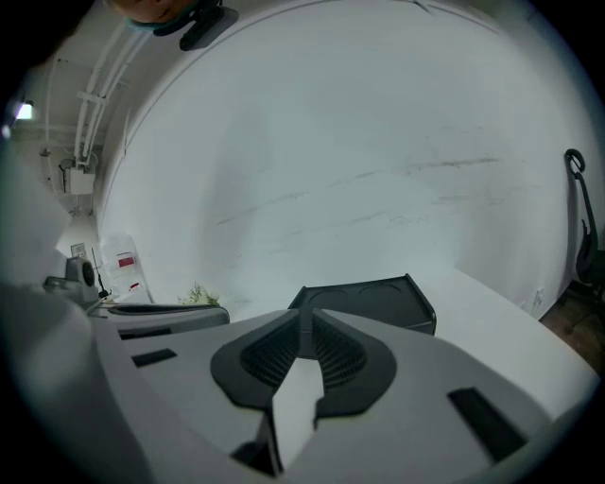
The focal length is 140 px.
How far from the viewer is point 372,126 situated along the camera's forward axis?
0.959 feet

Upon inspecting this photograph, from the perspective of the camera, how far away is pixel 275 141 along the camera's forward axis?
35.6cm

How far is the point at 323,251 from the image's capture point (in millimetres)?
386

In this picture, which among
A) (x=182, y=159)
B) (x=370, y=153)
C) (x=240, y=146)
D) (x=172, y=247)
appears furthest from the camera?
(x=172, y=247)

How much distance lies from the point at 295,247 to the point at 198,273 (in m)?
0.464

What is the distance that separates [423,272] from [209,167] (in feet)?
2.502

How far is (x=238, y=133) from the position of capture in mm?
375

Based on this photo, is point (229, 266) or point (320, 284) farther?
point (229, 266)

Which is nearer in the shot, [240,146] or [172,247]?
[240,146]

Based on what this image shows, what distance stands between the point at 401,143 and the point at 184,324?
1.633ft

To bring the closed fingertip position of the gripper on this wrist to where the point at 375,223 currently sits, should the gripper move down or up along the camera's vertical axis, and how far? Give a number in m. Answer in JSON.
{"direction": "up", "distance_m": 0.098}

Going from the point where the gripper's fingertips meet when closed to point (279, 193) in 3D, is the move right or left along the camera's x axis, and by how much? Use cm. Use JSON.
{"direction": "left", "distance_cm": 6.2}

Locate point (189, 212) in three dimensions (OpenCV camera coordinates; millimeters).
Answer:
(-457, -116, 477)

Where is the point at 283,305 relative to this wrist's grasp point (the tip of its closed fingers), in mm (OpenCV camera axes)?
(-62, 161, 340)

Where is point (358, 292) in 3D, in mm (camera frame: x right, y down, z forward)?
(109, 103, 267)

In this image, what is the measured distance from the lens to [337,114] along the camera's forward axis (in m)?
0.306

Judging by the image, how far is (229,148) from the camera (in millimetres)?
391

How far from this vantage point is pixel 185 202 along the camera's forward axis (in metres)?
0.474

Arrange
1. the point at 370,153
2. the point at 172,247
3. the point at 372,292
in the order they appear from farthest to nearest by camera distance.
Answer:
the point at 172,247
the point at 370,153
the point at 372,292

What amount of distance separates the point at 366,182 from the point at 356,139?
0.389 ft

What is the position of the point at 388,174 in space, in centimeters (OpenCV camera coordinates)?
(21.1, -16.8, 31.1)

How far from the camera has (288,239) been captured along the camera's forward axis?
40.2 centimetres

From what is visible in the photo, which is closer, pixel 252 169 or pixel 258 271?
pixel 252 169

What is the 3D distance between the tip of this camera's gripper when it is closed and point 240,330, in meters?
0.049

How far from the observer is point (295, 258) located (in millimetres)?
408

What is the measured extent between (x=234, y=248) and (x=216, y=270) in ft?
0.463

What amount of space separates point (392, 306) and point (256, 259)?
0.383 metres
